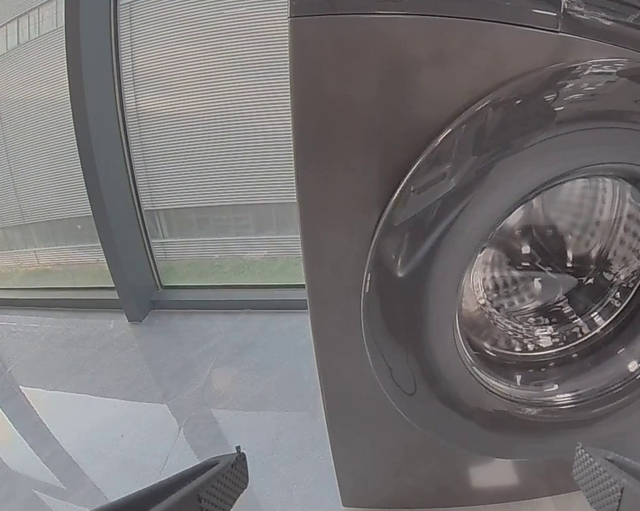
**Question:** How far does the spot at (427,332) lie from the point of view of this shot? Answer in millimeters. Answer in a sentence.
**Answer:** The z-distance from the camera to the spot at (427,332) is 312 millimeters.

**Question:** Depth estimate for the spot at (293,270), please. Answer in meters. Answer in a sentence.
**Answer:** The spot at (293,270) has a depth from the camera of 1.215 meters.

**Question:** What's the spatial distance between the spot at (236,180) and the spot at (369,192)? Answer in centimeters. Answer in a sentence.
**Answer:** In the real scene, the spot at (236,180) and the spot at (369,192) are separated by 88.5 centimeters, point to point.

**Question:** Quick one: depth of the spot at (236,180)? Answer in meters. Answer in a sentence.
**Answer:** Measured from the camera, the spot at (236,180) is 1.104 meters away.

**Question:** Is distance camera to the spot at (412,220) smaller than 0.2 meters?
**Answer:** No.

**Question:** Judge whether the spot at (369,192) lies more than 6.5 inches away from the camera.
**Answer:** Yes.

